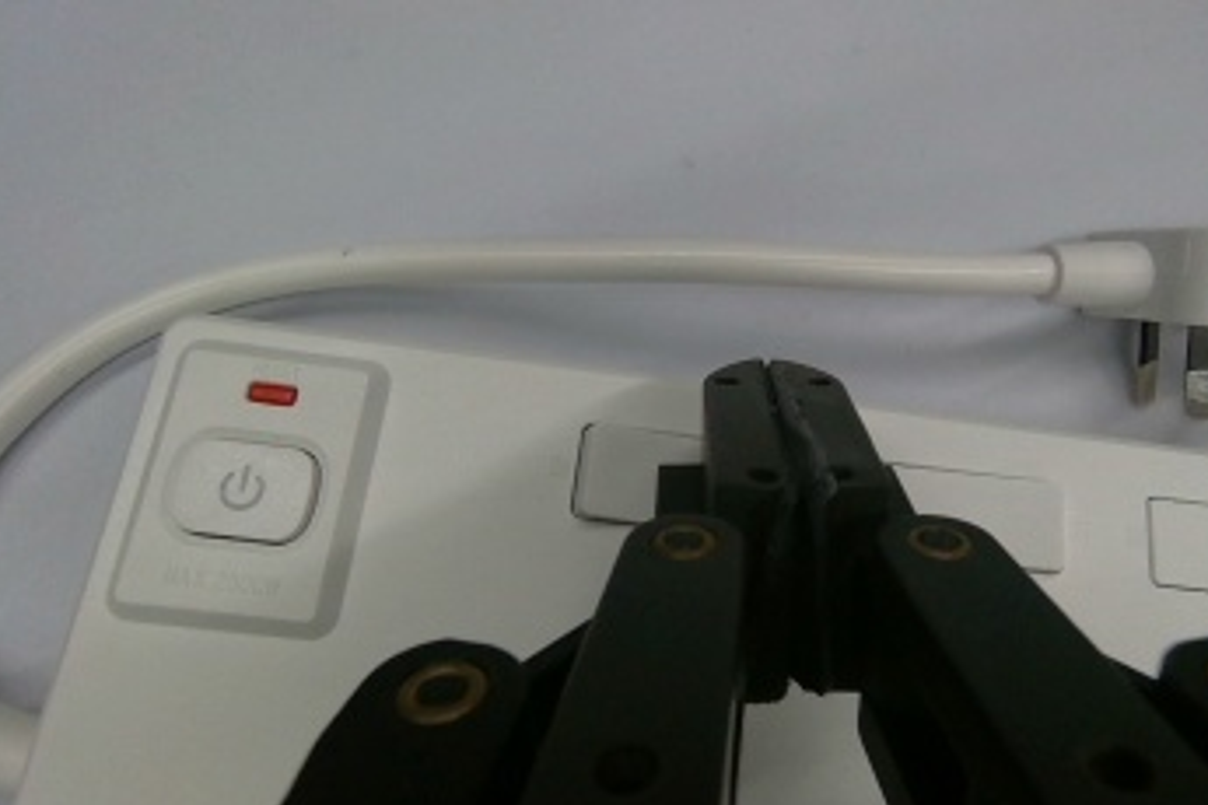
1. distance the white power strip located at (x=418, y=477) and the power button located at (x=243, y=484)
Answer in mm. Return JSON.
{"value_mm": 23}
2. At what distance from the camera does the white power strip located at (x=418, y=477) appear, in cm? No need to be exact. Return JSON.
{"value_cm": 11}
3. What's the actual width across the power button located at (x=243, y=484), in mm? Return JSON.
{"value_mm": 13}
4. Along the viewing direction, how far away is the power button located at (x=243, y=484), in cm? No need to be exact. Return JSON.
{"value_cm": 10}
